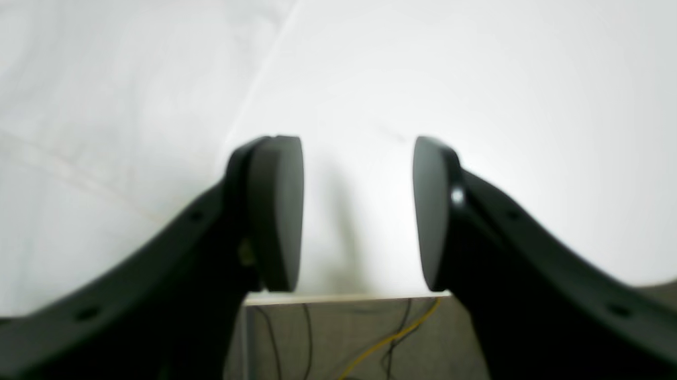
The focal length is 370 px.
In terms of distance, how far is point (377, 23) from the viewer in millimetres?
201

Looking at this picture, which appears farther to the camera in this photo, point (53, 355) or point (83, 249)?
point (83, 249)

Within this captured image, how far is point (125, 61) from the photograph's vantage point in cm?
21.0

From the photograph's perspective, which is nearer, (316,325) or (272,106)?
(272,106)

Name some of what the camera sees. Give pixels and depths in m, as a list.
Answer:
- shirt (60, 104): 0.211 m

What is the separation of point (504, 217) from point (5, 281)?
265 millimetres

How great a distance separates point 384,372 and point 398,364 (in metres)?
0.039

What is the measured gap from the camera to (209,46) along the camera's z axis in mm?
206

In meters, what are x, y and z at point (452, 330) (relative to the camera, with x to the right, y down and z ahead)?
(0.278, 0.342, 0.890)

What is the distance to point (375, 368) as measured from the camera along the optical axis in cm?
89.7

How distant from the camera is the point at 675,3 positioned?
189mm

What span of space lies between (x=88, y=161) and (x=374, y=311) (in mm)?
795

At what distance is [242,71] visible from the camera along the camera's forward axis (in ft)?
0.671

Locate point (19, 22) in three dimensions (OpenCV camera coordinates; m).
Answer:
(-0.185, -0.098, 0.217)

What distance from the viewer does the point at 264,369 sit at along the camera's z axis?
0.915m

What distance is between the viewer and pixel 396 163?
0.198 m

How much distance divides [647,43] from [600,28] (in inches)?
1.04

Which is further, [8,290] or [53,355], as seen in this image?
[8,290]
